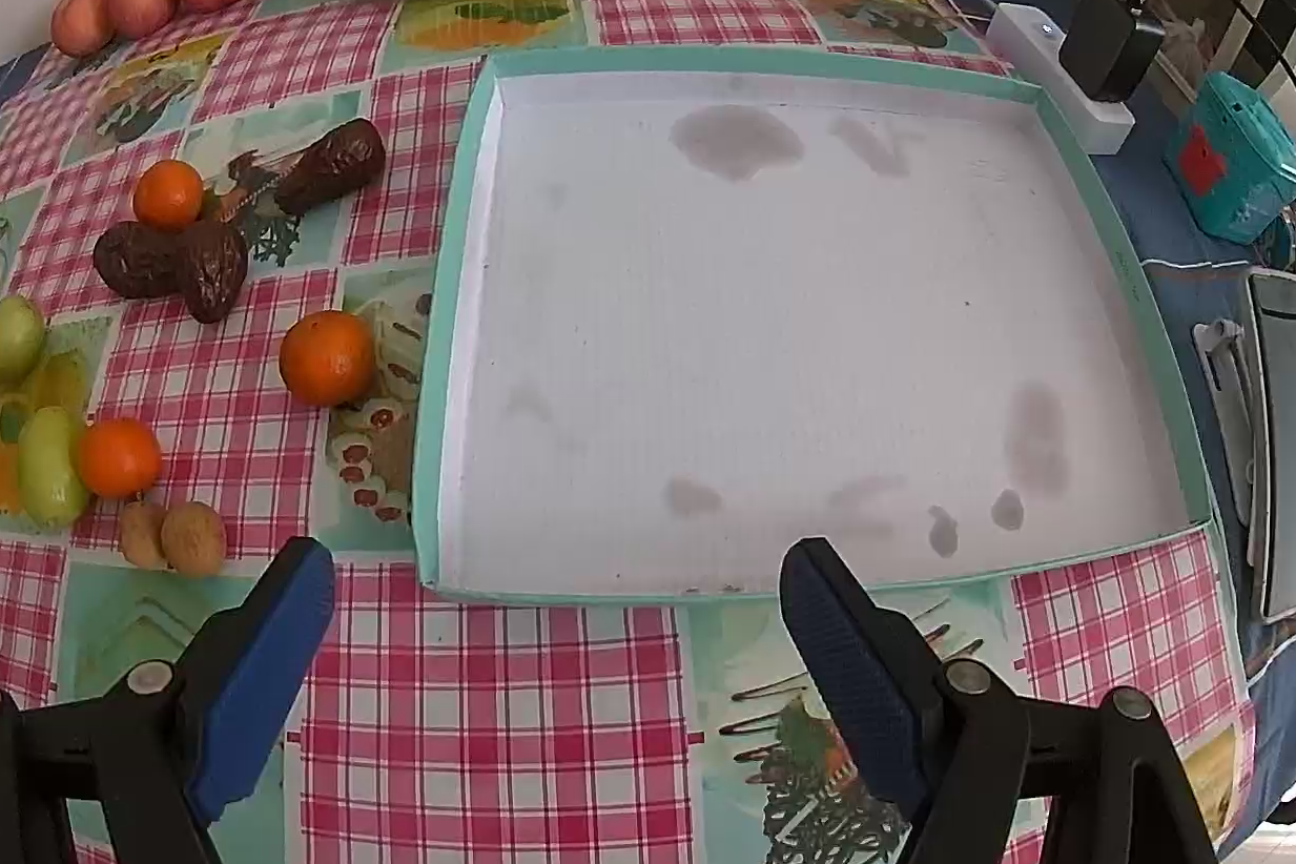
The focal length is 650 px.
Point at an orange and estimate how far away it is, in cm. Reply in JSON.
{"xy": [325, 358], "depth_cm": 21.2}
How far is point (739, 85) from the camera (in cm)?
27.3
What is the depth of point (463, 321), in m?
0.233
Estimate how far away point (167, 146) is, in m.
0.318
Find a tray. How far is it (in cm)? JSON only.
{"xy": [745, 302], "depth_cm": 23.1}
